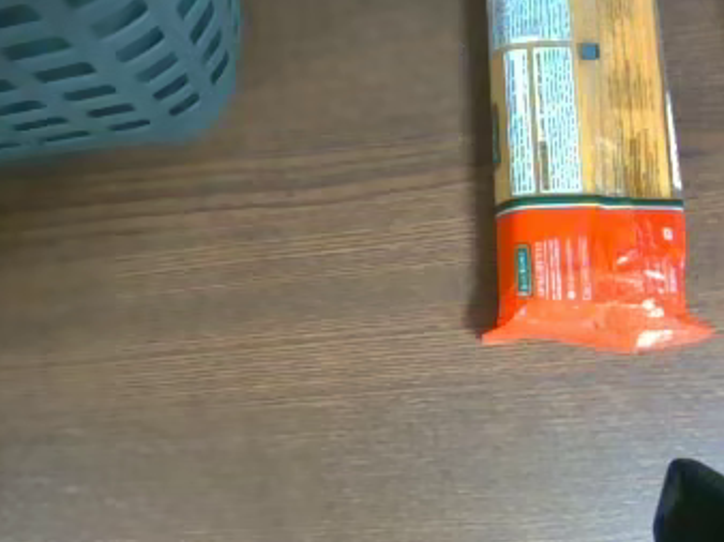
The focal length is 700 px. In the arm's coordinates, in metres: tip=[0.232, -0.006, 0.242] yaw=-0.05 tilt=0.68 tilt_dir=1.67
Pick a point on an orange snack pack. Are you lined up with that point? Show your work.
Orange snack pack: pixel (590, 193)
Where the gripper would land if lowered straight down: (379, 436)
Error right in the image ~ 0.100 m
Error up in the image ~ 0.110 m
Image right, in the arm's axes = (cos(yaw), sin(yaw)) = (cos(-0.05), sin(-0.05)) = (0.999, -0.050)
Image up, in the arm's axes = (-sin(yaw), cos(yaw)) = (0.050, 0.999)
Move = error right * image right + error up * image up = 0.100 * (0.999, -0.050) + 0.110 * (0.050, 0.999) = (0.105, 0.105) m
Target = tip + move = (0.232, -0.006) + (0.105, 0.105) = (0.337, 0.099) m
Length of the move = sqrt(0.105**2 + 0.105**2) = 0.148 m
Lined up (within 0.02 m)? 0.148 >= 0.02, so no
